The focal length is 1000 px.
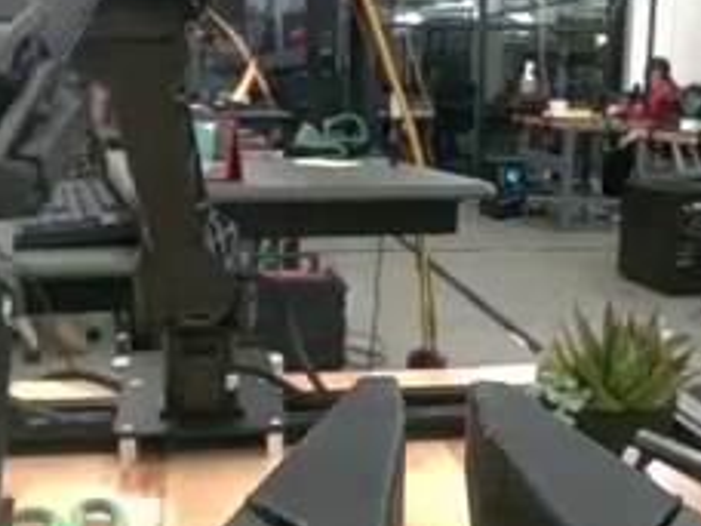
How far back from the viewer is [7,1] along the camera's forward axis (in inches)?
12.88

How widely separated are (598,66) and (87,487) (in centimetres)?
546.5

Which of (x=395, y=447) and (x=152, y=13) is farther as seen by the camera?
(x=152, y=13)

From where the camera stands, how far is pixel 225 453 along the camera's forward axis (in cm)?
74.7

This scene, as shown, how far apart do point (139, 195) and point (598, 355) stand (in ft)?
1.091

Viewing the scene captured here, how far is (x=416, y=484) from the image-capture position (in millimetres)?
699

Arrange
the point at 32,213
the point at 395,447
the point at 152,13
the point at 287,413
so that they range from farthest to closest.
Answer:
the point at 287,413, the point at 152,13, the point at 32,213, the point at 395,447

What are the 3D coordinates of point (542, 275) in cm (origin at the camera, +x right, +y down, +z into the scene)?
(92.8, 5.8, 480.6)

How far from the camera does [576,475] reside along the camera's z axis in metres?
0.081

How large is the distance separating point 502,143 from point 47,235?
4878 mm

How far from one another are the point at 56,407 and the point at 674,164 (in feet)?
16.131

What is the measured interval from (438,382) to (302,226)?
1.452ft

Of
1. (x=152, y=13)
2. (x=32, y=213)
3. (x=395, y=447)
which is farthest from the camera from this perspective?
(x=152, y=13)

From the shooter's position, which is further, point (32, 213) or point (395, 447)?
point (32, 213)

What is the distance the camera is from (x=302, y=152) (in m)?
1.628

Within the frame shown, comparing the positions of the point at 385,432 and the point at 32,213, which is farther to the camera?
the point at 32,213

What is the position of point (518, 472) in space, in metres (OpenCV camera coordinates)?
(0.015, 0.018, 0.087)

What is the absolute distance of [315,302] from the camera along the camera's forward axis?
9.455ft

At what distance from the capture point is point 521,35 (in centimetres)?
574.9

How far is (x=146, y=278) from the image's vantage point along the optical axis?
0.699 metres

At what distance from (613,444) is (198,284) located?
31.0 centimetres

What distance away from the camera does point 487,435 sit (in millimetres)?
94

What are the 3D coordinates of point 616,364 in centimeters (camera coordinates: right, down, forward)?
(18.3, 7.0, 68.4)
